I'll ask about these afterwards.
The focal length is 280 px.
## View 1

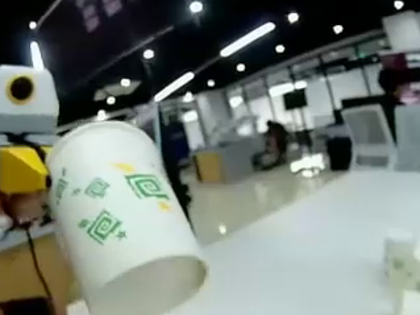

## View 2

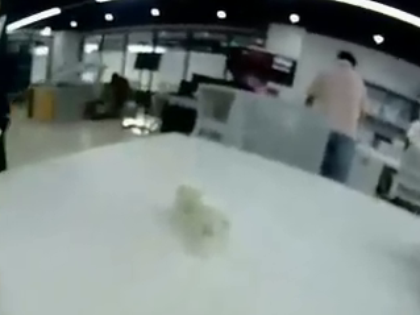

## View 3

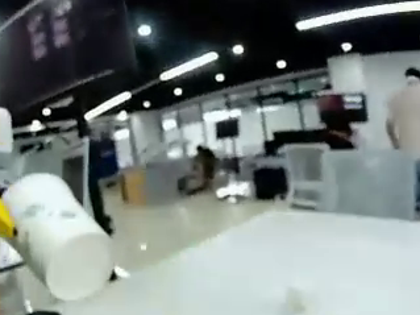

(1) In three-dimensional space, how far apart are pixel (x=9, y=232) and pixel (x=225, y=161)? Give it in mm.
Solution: Approx. 6109 mm
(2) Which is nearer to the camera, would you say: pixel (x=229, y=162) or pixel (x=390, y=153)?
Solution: Pixel (x=390, y=153)
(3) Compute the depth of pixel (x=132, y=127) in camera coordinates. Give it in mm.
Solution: Approx. 5962 mm
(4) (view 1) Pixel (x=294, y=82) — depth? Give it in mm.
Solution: Approx. 5816 mm
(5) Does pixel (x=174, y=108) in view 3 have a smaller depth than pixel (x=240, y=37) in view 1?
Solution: Nope
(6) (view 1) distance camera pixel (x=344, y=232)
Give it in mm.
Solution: Approx. 595 mm
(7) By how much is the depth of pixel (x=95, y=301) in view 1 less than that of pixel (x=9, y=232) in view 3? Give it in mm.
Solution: 51 mm
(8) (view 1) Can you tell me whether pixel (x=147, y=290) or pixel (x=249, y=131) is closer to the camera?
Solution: Pixel (x=147, y=290)
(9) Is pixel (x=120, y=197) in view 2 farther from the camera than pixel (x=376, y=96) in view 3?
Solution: Nope
